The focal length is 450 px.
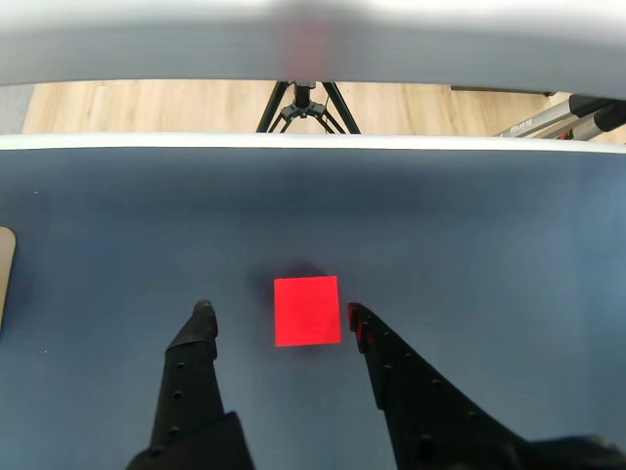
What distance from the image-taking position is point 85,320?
7.42 inches

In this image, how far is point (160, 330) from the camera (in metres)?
0.191

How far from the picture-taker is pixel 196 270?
20.1 centimetres

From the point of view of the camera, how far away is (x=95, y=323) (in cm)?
18.9

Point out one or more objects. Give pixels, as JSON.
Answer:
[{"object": "tripod", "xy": [305, 103]}, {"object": "red cube", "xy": [308, 311]}, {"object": "dark blue mat", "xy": [469, 225]}]
